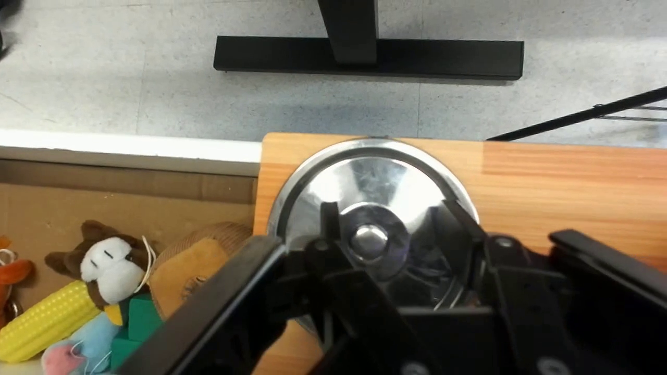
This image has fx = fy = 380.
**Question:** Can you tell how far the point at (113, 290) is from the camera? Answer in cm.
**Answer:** About 26.1 centimeters.

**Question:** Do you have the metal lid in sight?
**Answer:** Yes.

